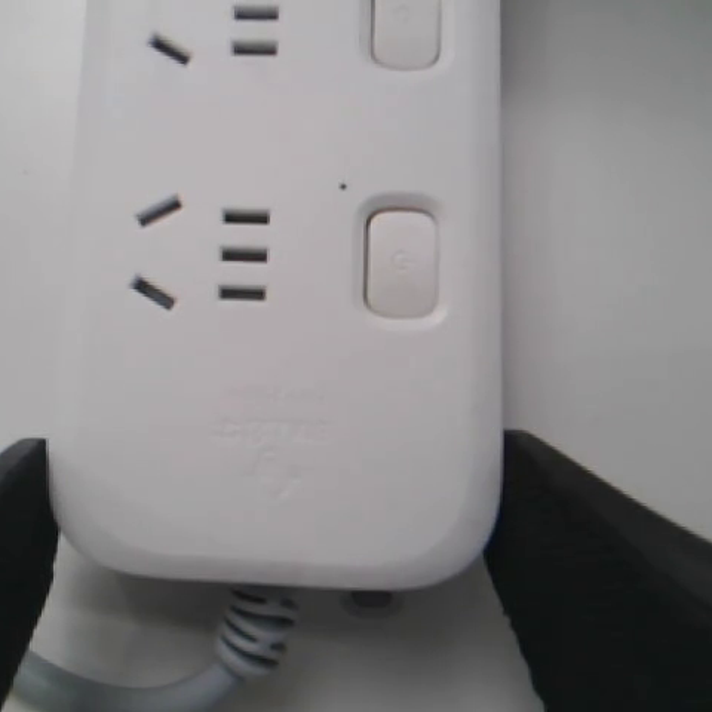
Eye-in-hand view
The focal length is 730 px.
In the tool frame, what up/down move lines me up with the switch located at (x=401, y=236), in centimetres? up by 4.5cm
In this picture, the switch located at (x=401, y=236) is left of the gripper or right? right
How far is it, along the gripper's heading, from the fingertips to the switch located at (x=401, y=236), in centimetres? 1.0cm
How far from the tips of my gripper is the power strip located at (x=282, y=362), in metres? 0.027m
